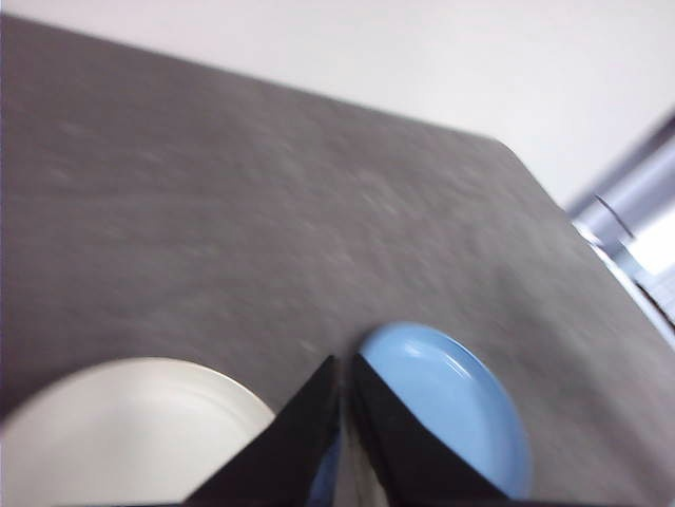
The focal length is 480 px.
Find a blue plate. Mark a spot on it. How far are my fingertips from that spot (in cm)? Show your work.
Where the fingertips would meet: pixel (349, 369), depth ≈ 12.3 cm
Blue plate: pixel (437, 377), depth ≈ 51.4 cm
Forward = object depth - fingertip depth = 51.4 - 12.3 = 39.1 cm
Right of the fingertips ≈ 9.7 cm
Down from the fingertips ≈ 10.3 cm
Total distance = √(forward² + right² + down²) = √(39.1² + 9.7² + 10.3²) = 41.6 cm
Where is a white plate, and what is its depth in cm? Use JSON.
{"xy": [128, 430], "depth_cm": 33.1}
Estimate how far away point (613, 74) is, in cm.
108.7
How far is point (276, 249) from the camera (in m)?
0.522
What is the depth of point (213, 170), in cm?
55.3
